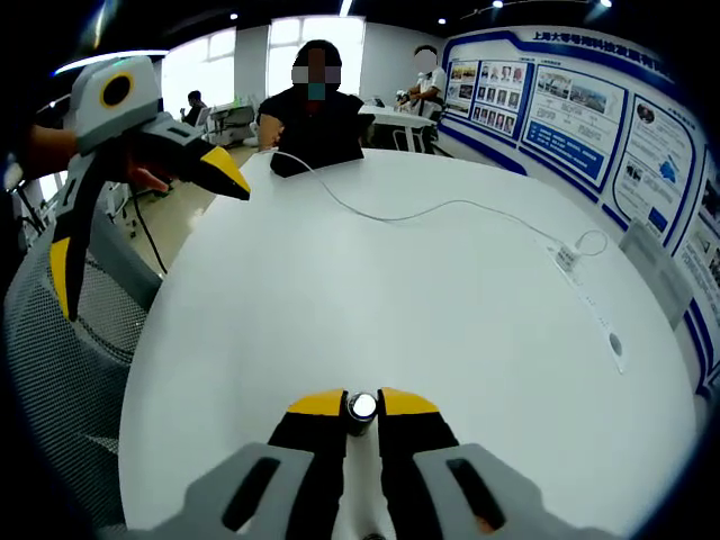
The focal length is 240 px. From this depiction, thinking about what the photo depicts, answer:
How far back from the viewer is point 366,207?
35.1cm

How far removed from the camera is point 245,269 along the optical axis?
9.36 inches

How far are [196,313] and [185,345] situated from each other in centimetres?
3.8

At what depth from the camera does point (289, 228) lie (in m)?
0.30

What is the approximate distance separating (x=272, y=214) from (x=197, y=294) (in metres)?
0.17

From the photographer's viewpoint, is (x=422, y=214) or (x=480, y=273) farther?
(x=422, y=214)

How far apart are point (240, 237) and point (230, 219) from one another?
61 mm

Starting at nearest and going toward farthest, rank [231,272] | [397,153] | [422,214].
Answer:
1. [231,272]
2. [422,214]
3. [397,153]

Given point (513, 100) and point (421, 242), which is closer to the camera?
point (421, 242)

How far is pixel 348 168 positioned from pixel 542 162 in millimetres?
2433

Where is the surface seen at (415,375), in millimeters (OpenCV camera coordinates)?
(40, 75, 172)

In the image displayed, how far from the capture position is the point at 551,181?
65.38 inches

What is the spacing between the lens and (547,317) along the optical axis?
221 millimetres

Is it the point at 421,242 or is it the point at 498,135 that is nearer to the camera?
the point at 421,242

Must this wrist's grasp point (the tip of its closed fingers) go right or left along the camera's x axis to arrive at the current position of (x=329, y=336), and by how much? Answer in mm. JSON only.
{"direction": "left", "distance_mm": 33}

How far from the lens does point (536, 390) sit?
157mm

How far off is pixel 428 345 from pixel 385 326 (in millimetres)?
41

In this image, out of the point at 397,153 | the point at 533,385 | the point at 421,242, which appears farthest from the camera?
the point at 397,153

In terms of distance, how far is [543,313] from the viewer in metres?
0.23

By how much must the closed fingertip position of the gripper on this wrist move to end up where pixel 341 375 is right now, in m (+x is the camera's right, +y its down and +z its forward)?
(-0.021, 0.010, 0.042)

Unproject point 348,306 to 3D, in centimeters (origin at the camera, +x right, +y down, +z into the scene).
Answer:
(-1.4, 2.5, 21.5)

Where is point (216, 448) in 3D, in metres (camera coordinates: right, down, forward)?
(-0.103, 0.119, 0.110)

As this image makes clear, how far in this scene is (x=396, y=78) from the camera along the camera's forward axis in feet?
10.11

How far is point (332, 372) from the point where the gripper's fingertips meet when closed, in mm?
52

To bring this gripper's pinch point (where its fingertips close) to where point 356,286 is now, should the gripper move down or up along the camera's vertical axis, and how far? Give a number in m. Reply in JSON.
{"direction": "up", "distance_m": 0.055}

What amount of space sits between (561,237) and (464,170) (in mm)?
331

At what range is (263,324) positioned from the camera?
0.19 metres
